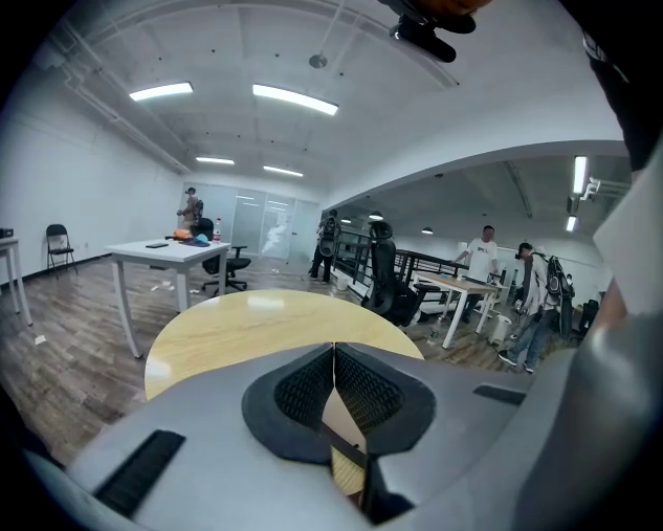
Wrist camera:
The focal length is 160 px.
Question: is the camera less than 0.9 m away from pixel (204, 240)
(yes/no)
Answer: No.

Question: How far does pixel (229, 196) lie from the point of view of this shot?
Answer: Roughly 4.80 m.

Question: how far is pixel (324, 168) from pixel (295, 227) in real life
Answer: Just about 2.51 m.

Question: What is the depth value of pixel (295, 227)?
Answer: Approximately 5.85 m.

